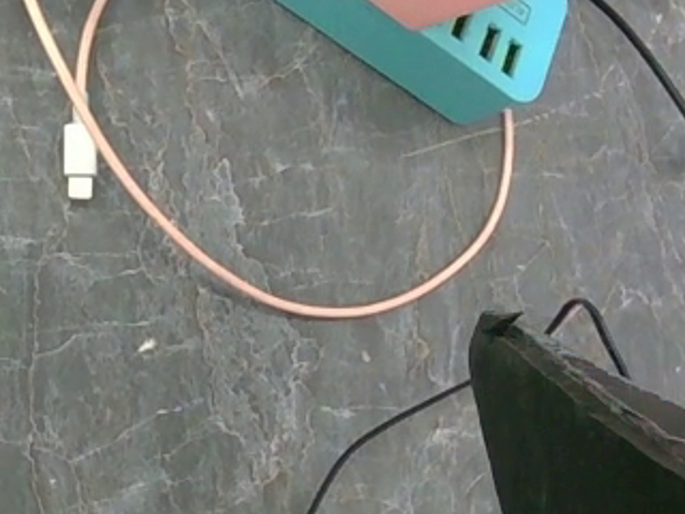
quick q: the point at (x=508, y=303) farther from cam than the point at (x=3, y=281)? -> yes
quick q: the point at (x=39, y=407) farther from cam than the point at (x=349, y=46)? -> no
More than 10 cm between the camera and the point at (x=178, y=127)? -> yes
How far away from the viewer does the point at (x=317, y=418) sit? In centimeters, please. Use a full sentence. -> The depth of the point at (x=317, y=418) is 28.9 cm.
Distance of the point at (x=208, y=13) from the lens? In centimeters, please. Use a full sentence. -> From the viewpoint of this photo, the point at (x=208, y=13) is 27.8 cm away.
